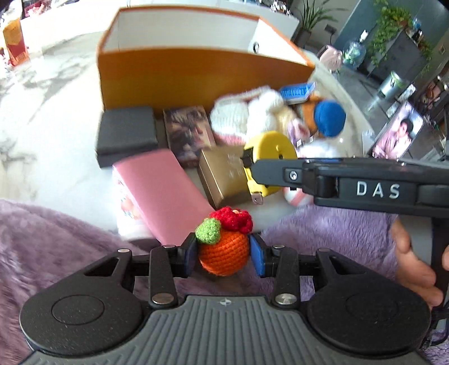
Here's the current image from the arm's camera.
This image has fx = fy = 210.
[request] If I push the dark grey square box near (126, 131) from its left side, will it move away from the centre or toward the centre of the photo?
[reply] Toward the centre
[request] In 'the crocheted orange ball is ___ the camera than the pink pouch', which phrase, closer to or farther from, would make the sentence wrong?
[reply] Farther from
[request] If the camera moved only as far as the pink pouch is away, would it still fall short of the crocheted orange ball?
[reply] No
